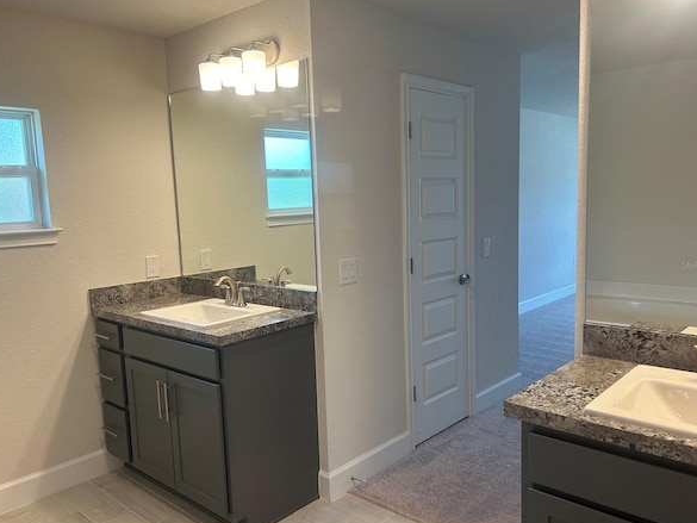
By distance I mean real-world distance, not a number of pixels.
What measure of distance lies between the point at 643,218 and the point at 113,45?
2627 millimetres

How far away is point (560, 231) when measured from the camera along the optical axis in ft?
24.4

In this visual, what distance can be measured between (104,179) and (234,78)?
0.88 metres

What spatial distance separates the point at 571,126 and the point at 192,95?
598 cm

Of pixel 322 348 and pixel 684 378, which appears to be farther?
pixel 322 348

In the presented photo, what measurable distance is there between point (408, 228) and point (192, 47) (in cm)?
150

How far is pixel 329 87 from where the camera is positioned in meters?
2.47

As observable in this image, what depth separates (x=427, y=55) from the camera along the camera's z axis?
298 centimetres

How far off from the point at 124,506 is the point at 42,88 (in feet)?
6.69

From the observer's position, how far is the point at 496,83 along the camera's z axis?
11.5 feet

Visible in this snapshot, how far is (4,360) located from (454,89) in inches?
107

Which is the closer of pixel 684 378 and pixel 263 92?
pixel 684 378

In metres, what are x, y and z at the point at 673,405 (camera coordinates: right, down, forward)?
(0.89, 0.39, 1.50)

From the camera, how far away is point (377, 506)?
2543 mm

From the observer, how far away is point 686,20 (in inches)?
63.7

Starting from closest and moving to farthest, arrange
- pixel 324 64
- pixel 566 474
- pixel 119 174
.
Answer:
pixel 566 474 < pixel 324 64 < pixel 119 174

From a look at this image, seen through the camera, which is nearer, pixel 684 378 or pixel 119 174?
pixel 684 378

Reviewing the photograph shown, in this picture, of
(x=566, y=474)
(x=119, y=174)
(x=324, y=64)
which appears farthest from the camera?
(x=119, y=174)

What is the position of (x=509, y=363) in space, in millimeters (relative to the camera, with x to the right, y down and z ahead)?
(1130, 721, 3862)

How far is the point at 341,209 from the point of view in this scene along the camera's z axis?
2574mm

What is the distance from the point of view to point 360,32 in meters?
2.60

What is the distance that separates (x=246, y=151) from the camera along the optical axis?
288 cm

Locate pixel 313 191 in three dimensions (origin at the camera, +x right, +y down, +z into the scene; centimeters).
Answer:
(-16, -32, 249)
